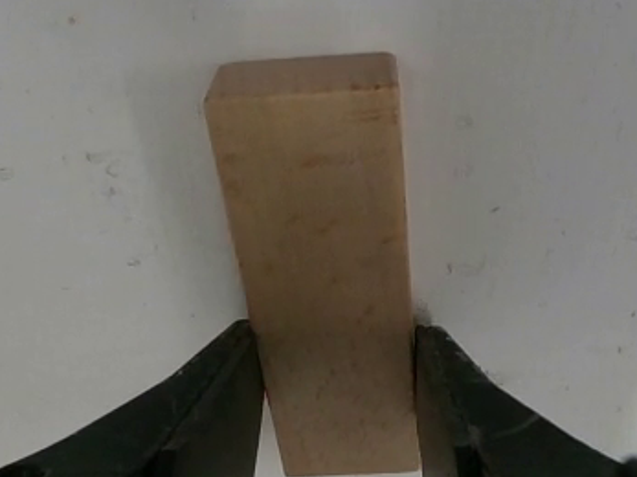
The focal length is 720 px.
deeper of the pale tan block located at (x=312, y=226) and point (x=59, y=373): Point (x=59, y=373).
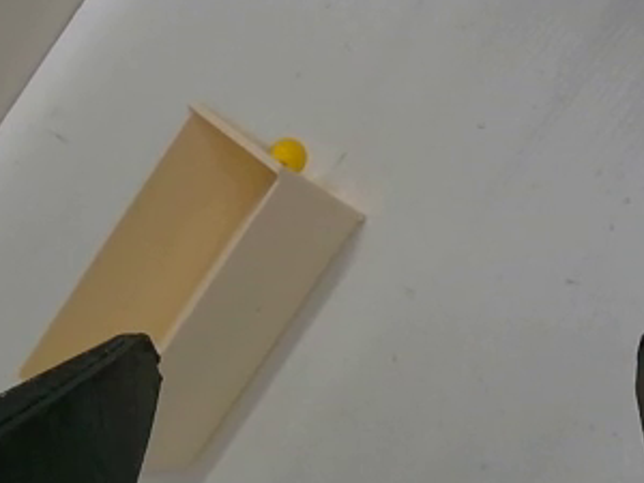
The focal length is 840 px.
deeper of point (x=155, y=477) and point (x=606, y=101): Point (x=155, y=477).
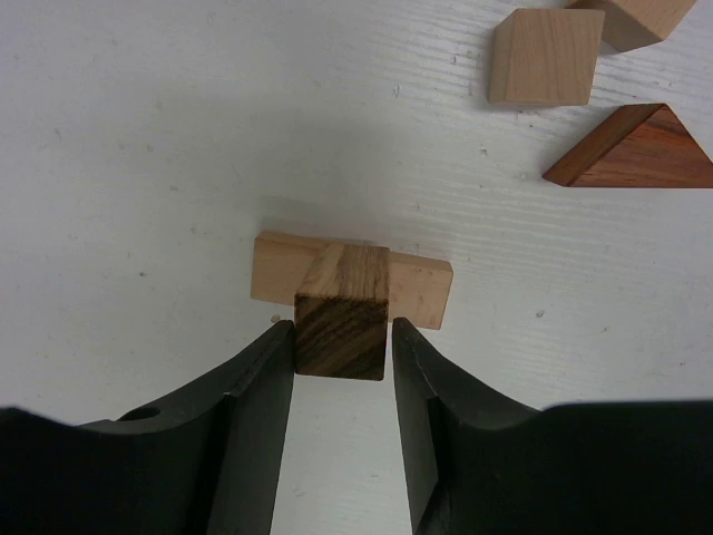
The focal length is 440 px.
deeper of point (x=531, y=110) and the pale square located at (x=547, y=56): Point (x=531, y=110).
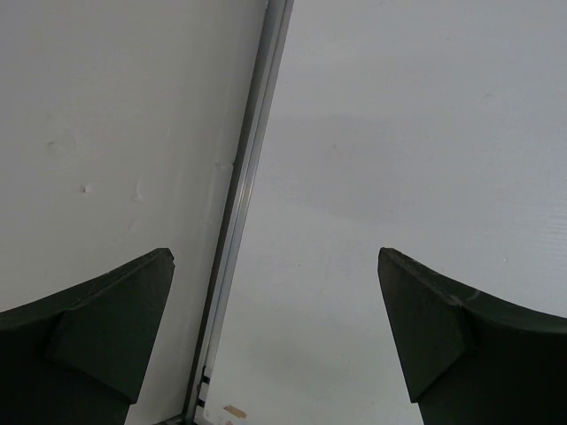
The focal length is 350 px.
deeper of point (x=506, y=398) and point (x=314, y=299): Point (x=314, y=299).
